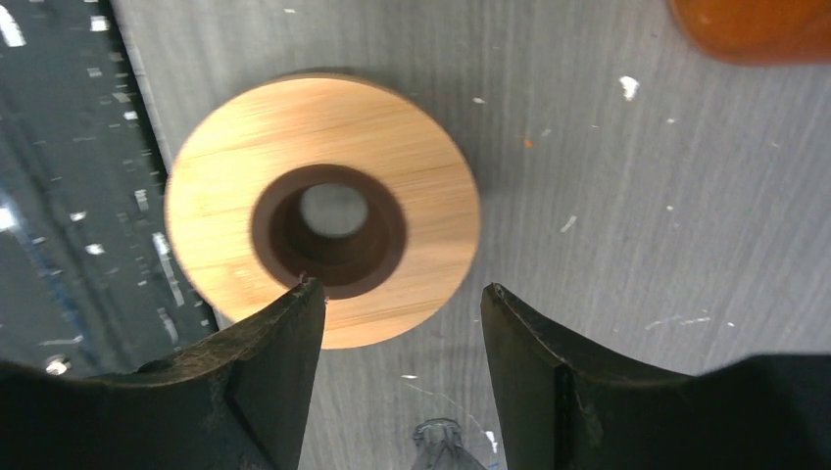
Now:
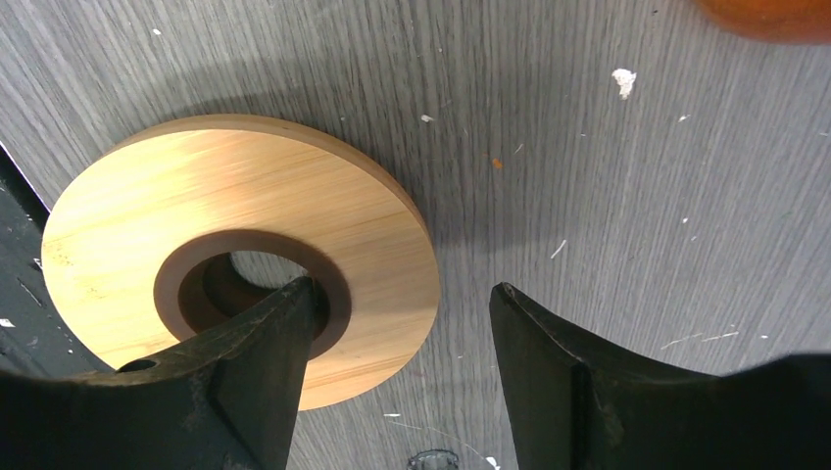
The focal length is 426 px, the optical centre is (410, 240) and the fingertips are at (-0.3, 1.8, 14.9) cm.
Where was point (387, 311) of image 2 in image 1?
[433, 253]
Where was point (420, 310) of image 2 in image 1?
[460, 255]
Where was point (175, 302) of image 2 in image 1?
[266, 225]
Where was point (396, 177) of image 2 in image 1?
[453, 140]
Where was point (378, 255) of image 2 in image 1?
[435, 199]
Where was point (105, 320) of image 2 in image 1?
[204, 237]
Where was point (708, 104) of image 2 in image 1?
[690, 111]
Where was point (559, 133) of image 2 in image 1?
[577, 123]
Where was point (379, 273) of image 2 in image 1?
[433, 216]
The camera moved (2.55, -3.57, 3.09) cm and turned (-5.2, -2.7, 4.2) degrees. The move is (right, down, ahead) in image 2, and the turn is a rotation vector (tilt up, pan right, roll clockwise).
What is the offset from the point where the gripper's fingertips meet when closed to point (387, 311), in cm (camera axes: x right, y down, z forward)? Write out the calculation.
In image 1: (433, 253)
Lens distortion: small
With the camera's turn undone = (433, 253) rotated by (5.2, 2.7, -4.2) degrees = (453, 212)
Shift in y = 212 - 311 = -99 px
Pixels from centre = 212 - 240 = -28 px
Depth = (focal length * move down - pixels from centre * move ahead) / shift = (426 * (-3.57) - (-28) * 3.09) / (-99) = (-1520.82 - (-86.52)) / (-99) = -1434.3 / (-99) = 14.5 cm
Right of the camera = (x - centre x) * depth / focal length = (387 - 410) * 14.5 / 426 = -0.8 cm
Down from the camera = (y - centre y) * depth / focal length = (311 - 240) * 14.5 / 426 = 2.4 cm
From the fingertips = (right, down, depth) - fingertips = (-0.8, 2.4, 14.5) - (-0.3, 1.8, 14.9) = (-0.5, 0.6, -0.4) cm
Between the fingers? yes
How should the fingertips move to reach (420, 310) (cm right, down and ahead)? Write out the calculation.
In image 1: (460, 255)
Lens distortion: small
With the camera's turn undone = (460, 255) rotated by (5.2, 2.7, -4.2) degrees = (480, 212)
Shift in y = 212 - 310 = -98 px
Pixels from centre = 212 - 240 = -28 px
Depth = (focal length * move down - pixels from centre * move ahead) / shift = (426 * (-3.57) - (-28) * 3.09) / (-98) = (-1520.82 - (-86.52)) / (-98) = -1434.3 / (-98) = 14.6 cm
Right of the camera = (x - centre x) * depth / focal length = (420 - 410) * 14.6 / 426 = 0.3 cm
Down from the camera = (y - centre y) * depth / focal length = (310 - 240) * 14.6 / 426 = 2.4 cm
From the fingertips = (right, down, depth) - fingertips = (0.3, 2.4, 14.6) - (-0.3, 1.8, 14.9) = (0.6, 0.6, -0.3) cm
Between the fingers? yes
